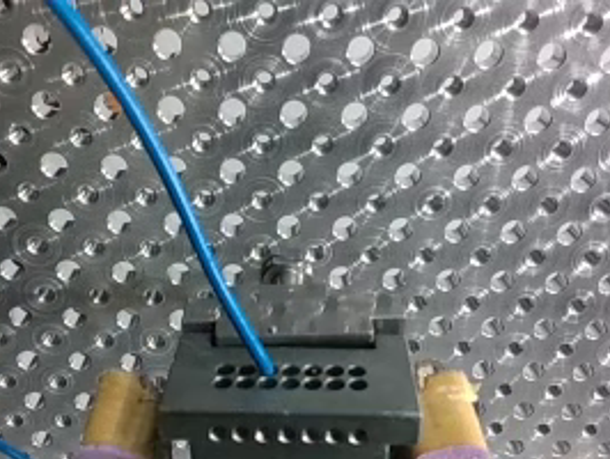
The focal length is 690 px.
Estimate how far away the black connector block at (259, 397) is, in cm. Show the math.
Actual size ≈ 4.2 cm
Endpoints: (161, 397), (416, 397)
Size in pixels = 416 - 161 = 255 px
Distance from the camera = focal length · actual size / size in pixels = 690 · 4.2 / 255 = 11.4 cm
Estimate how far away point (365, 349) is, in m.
0.123
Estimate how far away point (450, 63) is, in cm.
21.7
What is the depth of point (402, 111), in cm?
22.4
